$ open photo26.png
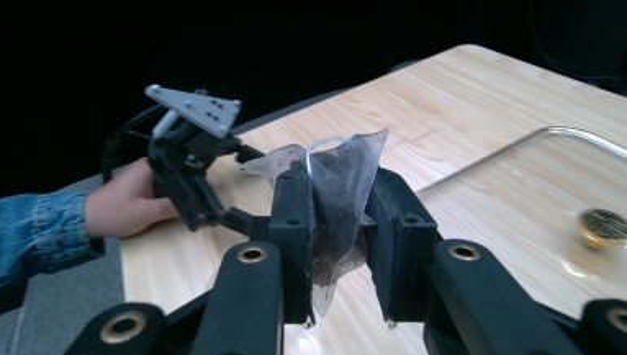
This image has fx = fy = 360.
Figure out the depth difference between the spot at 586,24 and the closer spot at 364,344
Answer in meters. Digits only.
1.039
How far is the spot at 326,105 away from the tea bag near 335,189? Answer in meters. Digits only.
0.444
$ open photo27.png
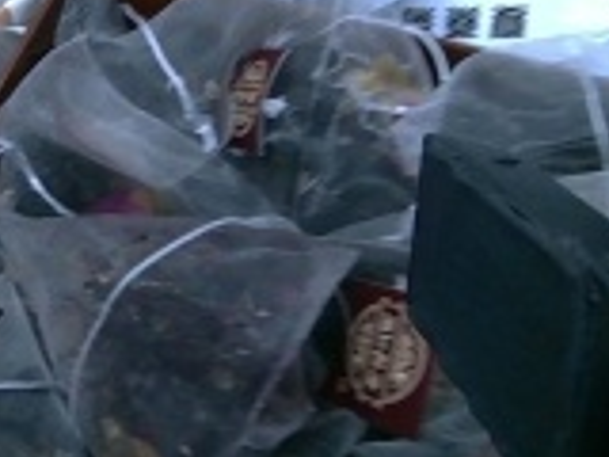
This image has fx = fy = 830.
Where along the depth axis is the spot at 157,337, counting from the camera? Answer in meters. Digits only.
0.118
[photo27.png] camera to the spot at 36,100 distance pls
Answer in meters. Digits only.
0.133
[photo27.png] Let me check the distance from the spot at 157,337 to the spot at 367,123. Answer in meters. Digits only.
0.055
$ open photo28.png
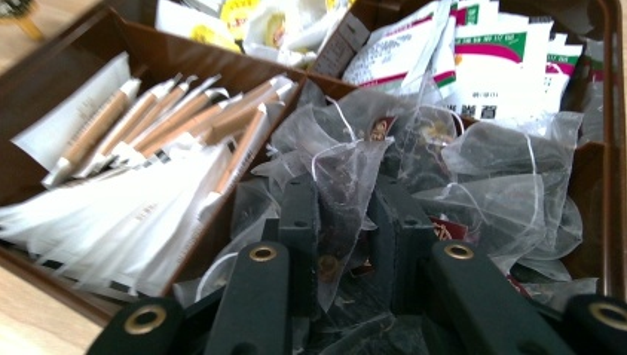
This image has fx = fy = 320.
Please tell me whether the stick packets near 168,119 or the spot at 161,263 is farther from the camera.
stick packets near 168,119
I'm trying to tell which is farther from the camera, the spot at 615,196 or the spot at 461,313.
spot at 615,196
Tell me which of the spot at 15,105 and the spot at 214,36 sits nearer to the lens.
spot at 15,105
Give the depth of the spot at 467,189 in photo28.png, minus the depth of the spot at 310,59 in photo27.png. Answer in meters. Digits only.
-0.032
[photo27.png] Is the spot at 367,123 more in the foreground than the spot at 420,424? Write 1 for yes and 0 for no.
0
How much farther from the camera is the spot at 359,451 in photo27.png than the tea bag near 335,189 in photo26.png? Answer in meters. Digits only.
0.031
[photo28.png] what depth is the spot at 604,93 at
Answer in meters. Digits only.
0.136
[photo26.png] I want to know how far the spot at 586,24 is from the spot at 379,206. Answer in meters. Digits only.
1.665
